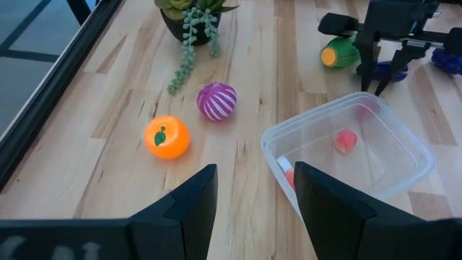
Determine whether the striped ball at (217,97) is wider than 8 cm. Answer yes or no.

no

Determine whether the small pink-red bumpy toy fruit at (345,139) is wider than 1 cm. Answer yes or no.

yes

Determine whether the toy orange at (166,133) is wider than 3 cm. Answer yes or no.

yes

